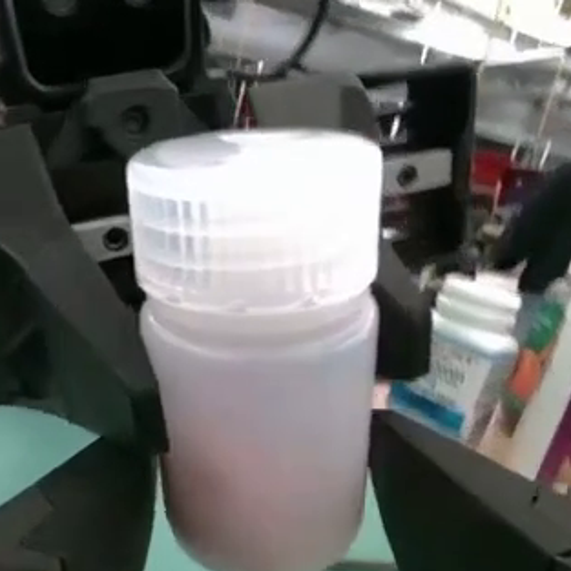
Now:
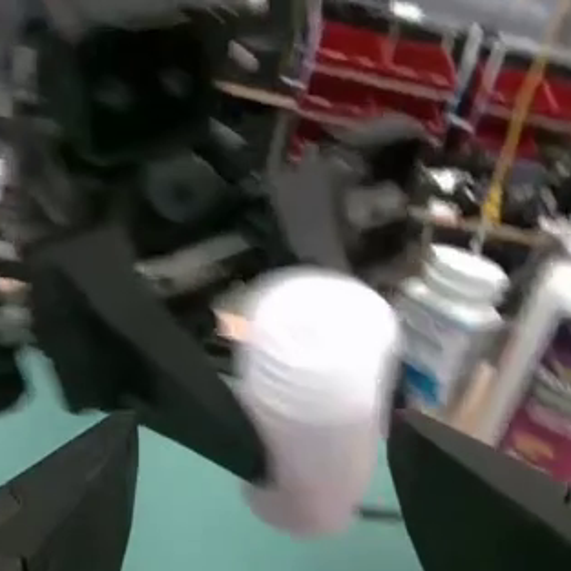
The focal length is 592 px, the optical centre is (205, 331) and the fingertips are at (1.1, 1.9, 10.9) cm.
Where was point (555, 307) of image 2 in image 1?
out of view
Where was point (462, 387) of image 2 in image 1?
[485, 418]
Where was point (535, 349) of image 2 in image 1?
out of view
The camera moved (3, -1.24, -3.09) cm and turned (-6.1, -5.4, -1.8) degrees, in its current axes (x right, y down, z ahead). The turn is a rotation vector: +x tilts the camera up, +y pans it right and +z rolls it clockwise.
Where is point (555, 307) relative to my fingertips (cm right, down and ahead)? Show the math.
Match in image 1: out of view, so can't triangulate
Estimated depth ~ 24.8 cm
Right of the camera = (x - centre x) * depth / focal length = (555 - 205) * 24.8 / 592 = 14.7 cm
Down from the camera = (y - centre y) * depth / focal length = (307 - 331) * 24.8 / 592 = -1.0 cm
From the fingertips = (right, down, depth) - fingertips = (14.7, -1.0, 24.8) - (1.1, 1.9, 10.9) = (13.6, -2.9, 13.9) cm
Is that point where the fingertips would close? no
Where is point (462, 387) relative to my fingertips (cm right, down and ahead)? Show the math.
Match in image 1: (485, 418)
Lens distortion: small
With the camera's turn undone = (485, 418) rotated by (6.1, 5.4, 1.8) degrees = (551, 367)
Parallax in x = 551 - 462 = 89 px
Pixels from centre = 551 - 205 = 346 px
Depth = (focal length * move right - pixels from centre * move ahead) / parallax = (592 * 3 - 346 * (-3.09)) / 89 = (1776 - (-1069.14)) / 89 = 2845.14 / 89 = 32.0 cm
Right of the camera = (x - centre x) * depth / focal length = (462 - 205) * 32.0 / 592 = 13.9 cm
Down from the camera = (y - centre y) * depth / focal length = (387 - 331) * 32.0 / 592 = 3.0 cm
From the fingertips = (right, down, depth) - fingertips = (13.9, 3.0, 32.0) - (1.1, 1.9, 10.9) = (12.8, 1.1, 21.1) cm
Is that point where the fingertips would close? no
